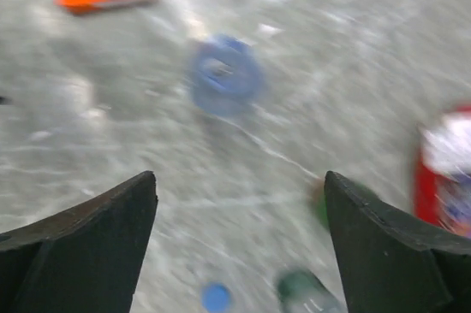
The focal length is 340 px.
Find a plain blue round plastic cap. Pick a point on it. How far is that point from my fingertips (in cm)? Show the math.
Where the fingertips would meet: at (239, 180), depth ~ 14.9 cm
Plain blue round plastic cap: at (217, 298), depth ~ 42.2 cm
Ahead = object depth - fingertip depth = 42.2 - 14.9 = 27.3 cm
Right of the fingertips ~ -3.8 cm
Down from the fingertips ~ 18.3 cm
Straight-line distance = sqrt(ahead**2 + right**2 + down**2) = sqrt(27.3**2 + (-3.8)**2 + 18.3**2) = 33.1 cm
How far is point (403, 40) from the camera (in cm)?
43.4
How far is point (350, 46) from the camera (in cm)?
42.8
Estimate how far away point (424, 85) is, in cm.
44.1
